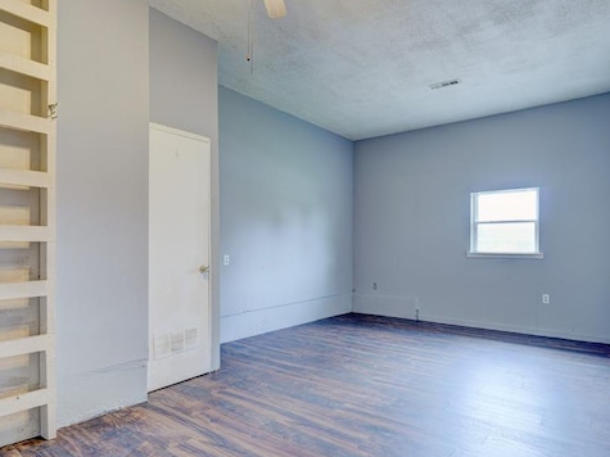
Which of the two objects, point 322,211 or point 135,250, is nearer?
point 135,250

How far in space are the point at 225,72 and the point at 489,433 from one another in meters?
4.10

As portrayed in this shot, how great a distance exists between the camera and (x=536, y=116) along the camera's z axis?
200 inches

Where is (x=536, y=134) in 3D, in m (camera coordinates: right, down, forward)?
(3.03, -1.23, 5.08)

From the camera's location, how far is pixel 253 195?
17.2ft

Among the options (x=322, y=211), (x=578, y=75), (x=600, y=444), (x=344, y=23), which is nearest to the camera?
(x=600, y=444)

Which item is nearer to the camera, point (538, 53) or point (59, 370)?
point (59, 370)

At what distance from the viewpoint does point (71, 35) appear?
9.18 feet

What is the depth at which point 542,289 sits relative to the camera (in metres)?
4.95

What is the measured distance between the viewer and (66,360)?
2695 mm

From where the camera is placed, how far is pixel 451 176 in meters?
5.80

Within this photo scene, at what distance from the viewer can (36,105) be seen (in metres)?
2.66

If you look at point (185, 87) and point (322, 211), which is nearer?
point (185, 87)

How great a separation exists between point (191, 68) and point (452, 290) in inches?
174

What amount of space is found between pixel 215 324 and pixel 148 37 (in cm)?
243

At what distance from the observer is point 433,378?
11.3ft

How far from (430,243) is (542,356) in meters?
2.34

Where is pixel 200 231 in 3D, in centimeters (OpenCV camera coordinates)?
(-92, 3, 371)

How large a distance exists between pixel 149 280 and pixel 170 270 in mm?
208

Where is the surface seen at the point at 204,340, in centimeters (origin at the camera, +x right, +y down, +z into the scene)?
(-89, 102, 371)

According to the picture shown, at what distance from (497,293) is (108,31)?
5148mm

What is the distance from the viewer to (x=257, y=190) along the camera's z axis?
17.3 feet

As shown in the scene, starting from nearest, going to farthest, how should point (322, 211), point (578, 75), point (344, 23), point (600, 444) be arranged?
point (600, 444), point (344, 23), point (578, 75), point (322, 211)
